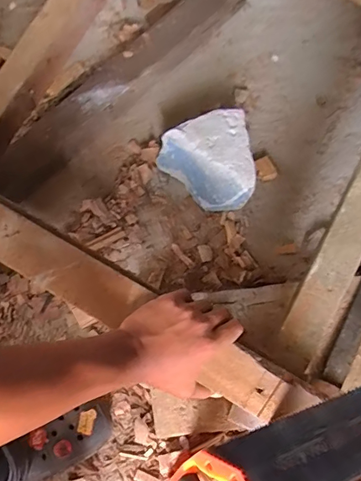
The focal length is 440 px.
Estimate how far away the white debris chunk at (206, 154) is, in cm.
64.8
